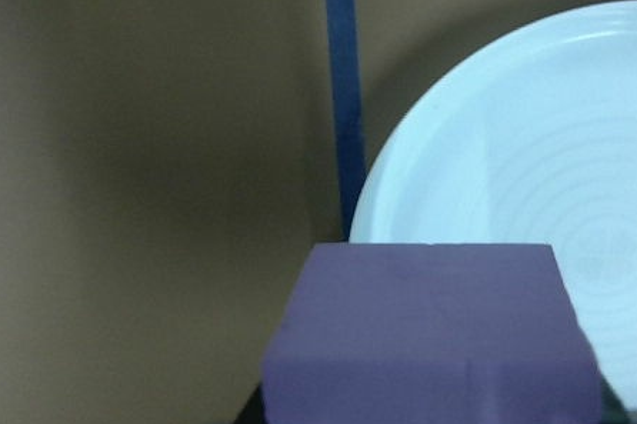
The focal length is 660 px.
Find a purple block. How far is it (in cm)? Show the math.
Location: (422, 359)
Edges: (264, 360), (594, 360)
Apparent size = 594 − 264 = 330 px
Actual size ≈ 5.8 cm
Depth = focal length × actual size ÷ apparent size = 660 × 5.8 ÷ 330 = 11.6 cm
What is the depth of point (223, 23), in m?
0.227
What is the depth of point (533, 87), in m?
0.225
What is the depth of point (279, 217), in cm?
24.5
